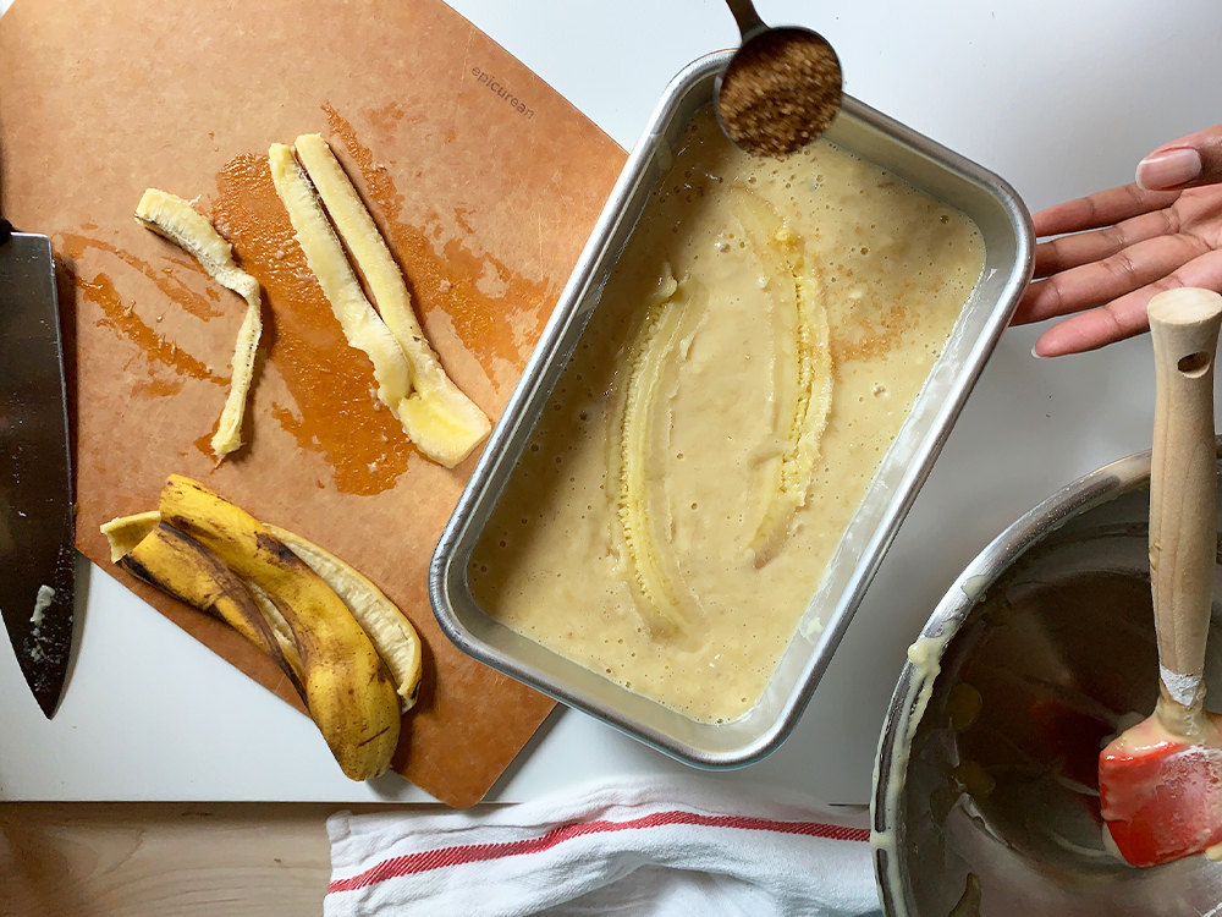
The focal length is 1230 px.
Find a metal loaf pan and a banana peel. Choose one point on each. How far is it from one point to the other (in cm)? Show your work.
Metal loaf pan: at (879, 497), depth ≈ 45.1 cm
Banana peel: at (291, 604), depth ≈ 47.1 cm
Difference across the image ≈ 22.4 cm
Depth difference = 47.1 − 45.1 = 2.0 cm
Straight-line distance = √(difference across the image² + depth difference²) = √(22.4² + 2.0²) = 22.5 cm
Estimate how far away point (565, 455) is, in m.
0.45
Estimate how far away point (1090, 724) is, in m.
0.46
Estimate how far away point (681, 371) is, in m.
0.45
